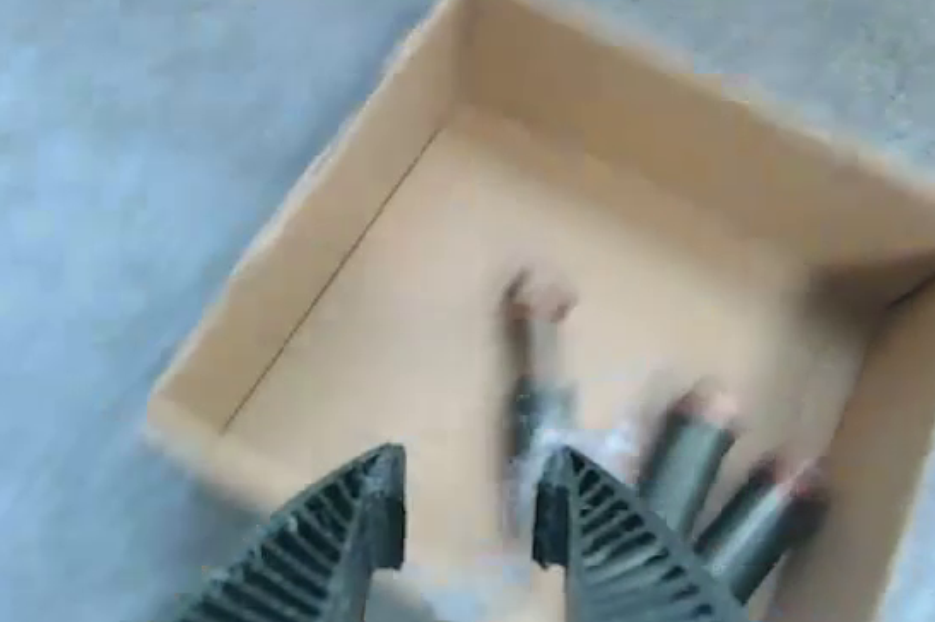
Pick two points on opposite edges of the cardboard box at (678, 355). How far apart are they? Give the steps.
True span ≈ 15.5 cm
Endpoints: (283, 208), (928, 449)
Apparent span = sqrt((928 - 283)^2 + (449 - 208)^2) = 689 px
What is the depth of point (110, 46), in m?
0.25
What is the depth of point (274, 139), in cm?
23.9
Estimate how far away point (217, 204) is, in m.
0.23
